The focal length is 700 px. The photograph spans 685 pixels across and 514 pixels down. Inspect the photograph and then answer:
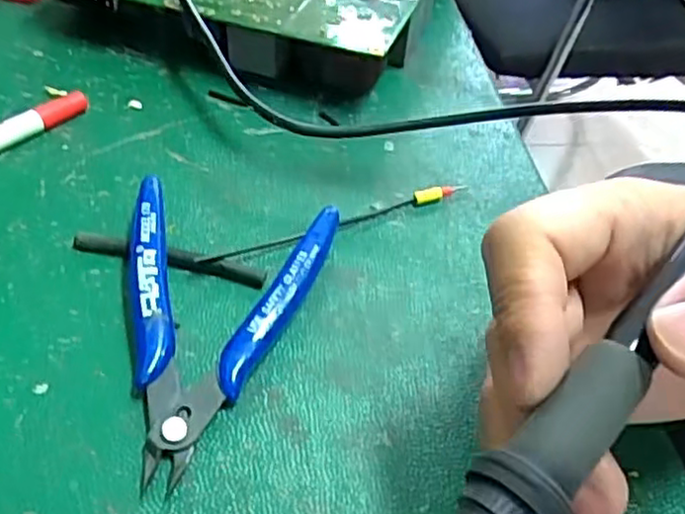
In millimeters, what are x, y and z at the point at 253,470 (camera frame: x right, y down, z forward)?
(-27, 64, 210)

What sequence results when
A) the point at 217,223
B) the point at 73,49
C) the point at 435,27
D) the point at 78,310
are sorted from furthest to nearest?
the point at 435,27
the point at 73,49
the point at 217,223
the point at 78,310

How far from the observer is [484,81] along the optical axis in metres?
0.382

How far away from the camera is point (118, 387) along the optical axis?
22.5 cm

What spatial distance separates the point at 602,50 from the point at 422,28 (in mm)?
929

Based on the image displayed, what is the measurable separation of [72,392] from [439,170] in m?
0.186

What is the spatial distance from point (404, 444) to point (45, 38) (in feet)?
0.957

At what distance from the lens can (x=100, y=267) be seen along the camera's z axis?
0.857 ft

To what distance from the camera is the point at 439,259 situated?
28.2 centimetres

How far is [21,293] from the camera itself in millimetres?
249

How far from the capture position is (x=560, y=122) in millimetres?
1709

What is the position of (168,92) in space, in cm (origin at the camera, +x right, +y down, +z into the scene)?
(-8.8, -8.3, 34.9)

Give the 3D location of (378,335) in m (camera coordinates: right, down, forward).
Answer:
(0.013, 0.028, 0.252)

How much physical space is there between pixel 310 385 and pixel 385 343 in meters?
0.033

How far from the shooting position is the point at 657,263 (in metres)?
0.186

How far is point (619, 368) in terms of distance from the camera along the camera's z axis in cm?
15.8

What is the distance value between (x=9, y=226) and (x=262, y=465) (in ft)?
0.471

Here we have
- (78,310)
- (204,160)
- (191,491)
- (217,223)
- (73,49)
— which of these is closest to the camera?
(191,491)

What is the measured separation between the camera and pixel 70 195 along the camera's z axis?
11.35 inches

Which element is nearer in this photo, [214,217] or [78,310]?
[78,310]

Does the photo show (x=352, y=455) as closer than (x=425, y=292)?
Yes

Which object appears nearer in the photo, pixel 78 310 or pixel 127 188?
pixel 78 310

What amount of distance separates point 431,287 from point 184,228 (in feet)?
0.333
